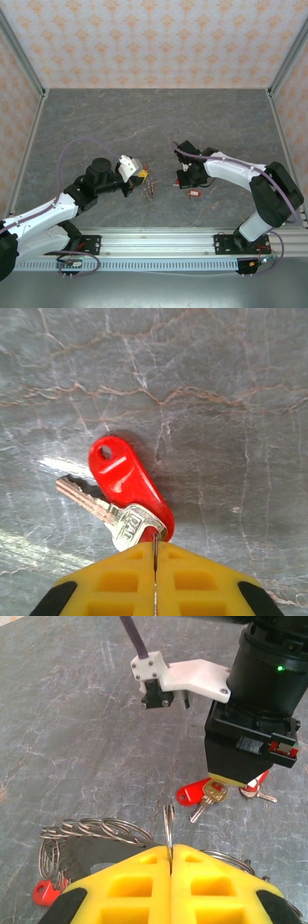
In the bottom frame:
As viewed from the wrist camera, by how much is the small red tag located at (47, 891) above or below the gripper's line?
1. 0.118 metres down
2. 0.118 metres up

1

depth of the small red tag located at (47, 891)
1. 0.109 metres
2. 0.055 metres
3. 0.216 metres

3

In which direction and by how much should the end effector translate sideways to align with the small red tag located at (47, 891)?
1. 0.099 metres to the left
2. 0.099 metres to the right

1

